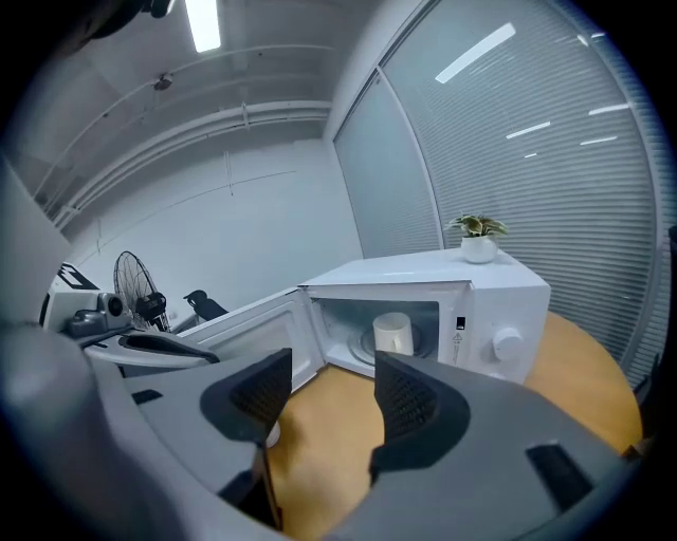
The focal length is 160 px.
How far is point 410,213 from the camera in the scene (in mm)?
1082

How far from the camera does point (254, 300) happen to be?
1764 millimetres

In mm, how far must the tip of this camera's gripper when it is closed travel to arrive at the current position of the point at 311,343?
320

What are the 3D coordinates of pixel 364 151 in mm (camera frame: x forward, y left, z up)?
(1309, -264, 1140)

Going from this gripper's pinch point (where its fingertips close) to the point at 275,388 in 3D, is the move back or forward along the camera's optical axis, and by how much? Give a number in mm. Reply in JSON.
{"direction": "back", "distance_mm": 36}

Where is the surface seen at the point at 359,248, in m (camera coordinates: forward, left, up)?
(2.057, -0.291, 0.286)

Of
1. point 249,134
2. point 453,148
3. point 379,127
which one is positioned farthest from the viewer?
point 249,134

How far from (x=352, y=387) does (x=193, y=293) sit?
5.728 ft

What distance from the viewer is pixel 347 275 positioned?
37.0 cm

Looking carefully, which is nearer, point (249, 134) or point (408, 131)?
point (408, 131)

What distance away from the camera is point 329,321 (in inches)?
18.47

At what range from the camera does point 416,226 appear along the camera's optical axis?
42.21 inches

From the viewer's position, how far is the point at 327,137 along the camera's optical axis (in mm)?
1797

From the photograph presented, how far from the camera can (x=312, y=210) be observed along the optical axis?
190.7cm

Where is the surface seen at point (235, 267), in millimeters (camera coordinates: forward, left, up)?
(1689, 1185, 34)

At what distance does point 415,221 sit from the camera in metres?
1.065

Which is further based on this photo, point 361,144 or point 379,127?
point 361,144

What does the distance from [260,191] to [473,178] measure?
6.697 ft

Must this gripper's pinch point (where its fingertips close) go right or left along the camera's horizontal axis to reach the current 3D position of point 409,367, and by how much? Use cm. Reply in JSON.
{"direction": "right", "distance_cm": 4.4}

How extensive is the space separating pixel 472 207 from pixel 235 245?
7.067 ft

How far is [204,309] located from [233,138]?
85.46 inches

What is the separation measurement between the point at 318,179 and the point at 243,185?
95.3cm

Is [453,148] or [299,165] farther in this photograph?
[299,165]

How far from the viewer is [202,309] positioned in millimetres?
1212

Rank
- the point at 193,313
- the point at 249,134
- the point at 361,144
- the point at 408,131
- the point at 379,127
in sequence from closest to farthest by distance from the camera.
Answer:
the point at 408,131 → the point at 379,127 → the point at 361,144 → the point at 193,313 → the point at 249,134

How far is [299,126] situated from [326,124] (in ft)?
1.372

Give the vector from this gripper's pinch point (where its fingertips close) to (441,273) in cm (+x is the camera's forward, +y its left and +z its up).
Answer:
(11.4, -16.8, 4.9)
